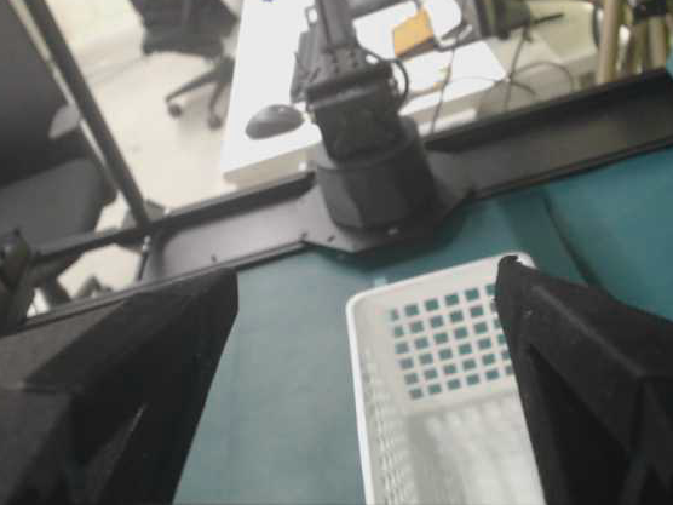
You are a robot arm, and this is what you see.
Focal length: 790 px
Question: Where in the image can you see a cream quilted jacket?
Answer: Not in this picture.

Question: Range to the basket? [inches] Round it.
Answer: Around 24 inches.

